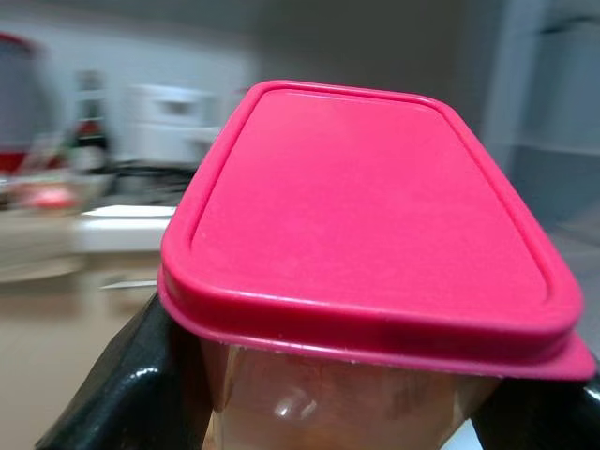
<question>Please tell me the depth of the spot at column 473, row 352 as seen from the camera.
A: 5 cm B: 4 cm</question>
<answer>A: 5 cm</answer>
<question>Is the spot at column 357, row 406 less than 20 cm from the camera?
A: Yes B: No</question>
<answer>A: Yes</answer>
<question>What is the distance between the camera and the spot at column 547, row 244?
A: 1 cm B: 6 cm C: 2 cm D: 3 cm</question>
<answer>B: 6 cm</answer>
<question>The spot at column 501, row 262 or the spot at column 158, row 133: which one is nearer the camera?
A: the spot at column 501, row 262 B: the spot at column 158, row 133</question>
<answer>A: the spot at column 501, row 262</answer>
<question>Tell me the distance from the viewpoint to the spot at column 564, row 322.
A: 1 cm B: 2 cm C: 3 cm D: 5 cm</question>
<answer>D: 5 cm</answer>
